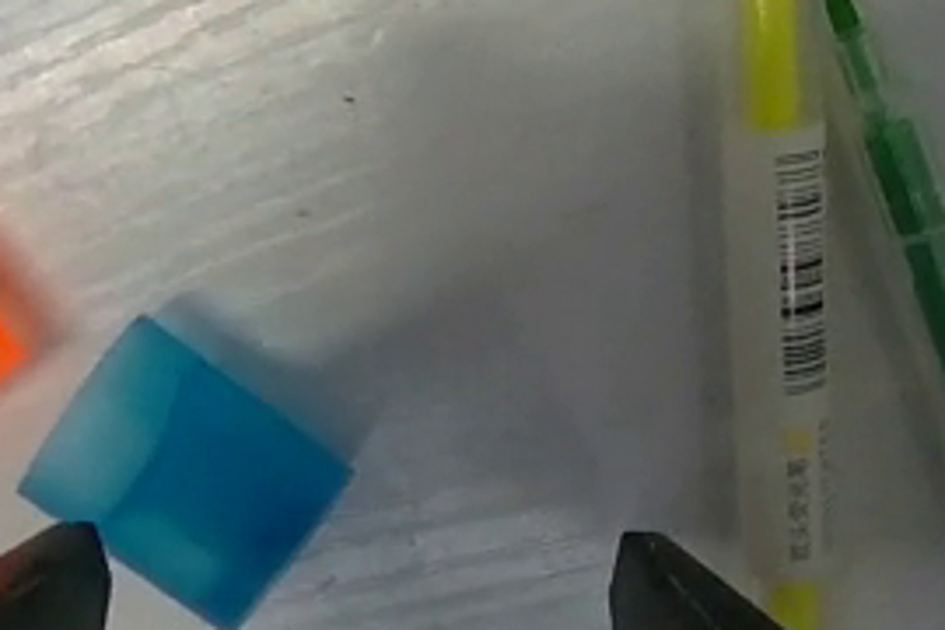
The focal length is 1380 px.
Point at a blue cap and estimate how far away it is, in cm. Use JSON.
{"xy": [201, 481], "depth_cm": 15.6}
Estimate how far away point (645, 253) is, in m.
0.144
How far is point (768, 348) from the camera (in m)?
0.138
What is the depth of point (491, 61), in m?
0.140
